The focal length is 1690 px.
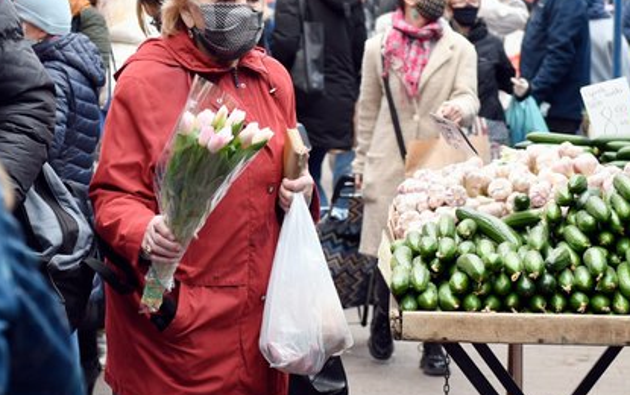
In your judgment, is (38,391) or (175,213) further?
(175,213)

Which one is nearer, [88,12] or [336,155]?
[88,12]

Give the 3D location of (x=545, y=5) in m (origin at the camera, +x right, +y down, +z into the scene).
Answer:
(1.42, -1.19, 10.63)

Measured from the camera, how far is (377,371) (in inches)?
342

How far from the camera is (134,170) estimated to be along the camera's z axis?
14.4 feet

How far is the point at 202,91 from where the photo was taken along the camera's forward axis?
439 cm

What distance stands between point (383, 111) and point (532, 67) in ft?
8.49

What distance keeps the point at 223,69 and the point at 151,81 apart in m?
0.19

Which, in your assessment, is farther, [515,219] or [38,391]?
[515,219]

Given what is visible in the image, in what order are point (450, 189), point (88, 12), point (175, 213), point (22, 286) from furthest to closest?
point (88, 12) → point (450, 189) → point (175, 213) → point (22, 286)

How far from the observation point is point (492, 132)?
32.0ft

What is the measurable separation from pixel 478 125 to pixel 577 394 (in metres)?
3.17

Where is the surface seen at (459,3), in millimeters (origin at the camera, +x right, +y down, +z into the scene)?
(842, -1133, 10028)

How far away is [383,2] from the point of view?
633 inches

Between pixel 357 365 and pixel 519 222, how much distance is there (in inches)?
170

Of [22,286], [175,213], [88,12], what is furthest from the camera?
[88,12]

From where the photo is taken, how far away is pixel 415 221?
4.85 m

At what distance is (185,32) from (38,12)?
2.32 m

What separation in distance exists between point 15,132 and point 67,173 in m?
2.20

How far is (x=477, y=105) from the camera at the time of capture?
8.49 m

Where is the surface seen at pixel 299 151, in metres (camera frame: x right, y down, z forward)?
(-0.04, -0.12, 4.40)

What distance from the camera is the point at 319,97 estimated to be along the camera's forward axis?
391 inches

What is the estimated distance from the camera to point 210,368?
434 cm
